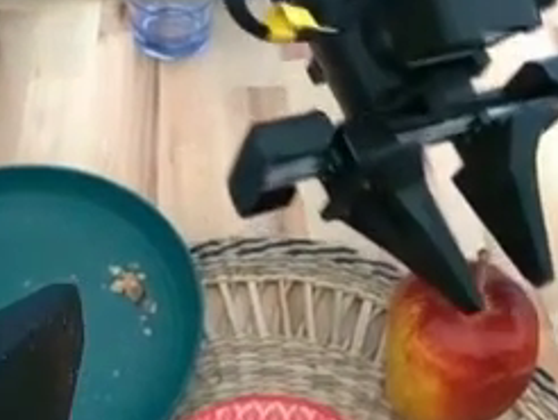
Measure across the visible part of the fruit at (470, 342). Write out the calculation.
Actual size ≈ 6.9 cm
Endpoints: (386, 342), (538, 342)
Size in the image = 538 - 386 = 152 px
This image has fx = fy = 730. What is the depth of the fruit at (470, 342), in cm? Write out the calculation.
Distance = focal length * actual size / size in the image = 730 * 6.9 / 152 = 33.1 cm
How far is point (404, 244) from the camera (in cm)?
31.1
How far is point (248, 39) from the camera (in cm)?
56.7
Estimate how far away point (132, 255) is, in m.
0.42
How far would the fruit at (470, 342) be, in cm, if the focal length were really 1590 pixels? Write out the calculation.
Distance = focal length * actual size / size in the image = 1590 * 6.9 / 152 = 72.2 cm
